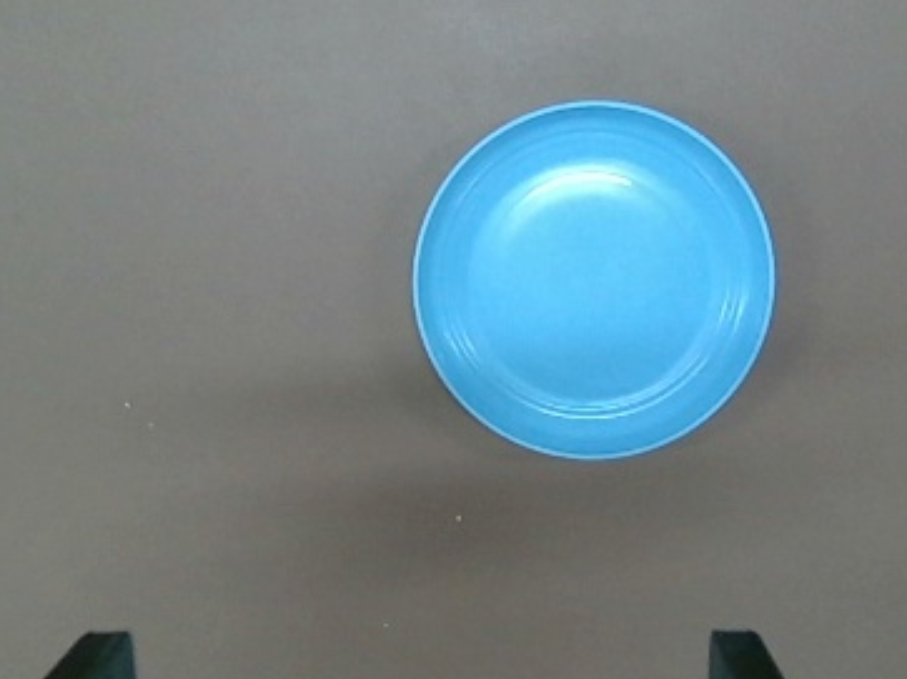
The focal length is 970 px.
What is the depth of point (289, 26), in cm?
54.0
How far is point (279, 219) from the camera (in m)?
0.554
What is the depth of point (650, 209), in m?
0.542
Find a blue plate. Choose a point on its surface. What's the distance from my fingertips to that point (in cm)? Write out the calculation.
Where the fingertips would meet: at (425, 653), depth ≈ 16.4 cm
Blue plate: at (592, 274), depth ≈ 54.8 cm
Ahead = object depth - fingertip depth = 54.8 - 16.4 = 38.4 cm
Right of the fingertips ≈ 7.0 cm
Down from the fingertips ≈ -6.9 cm
Distance = √(ahead² + right² + down²) = √(38.4² + 7.0² + (-6.9)²) = 39.6 cm
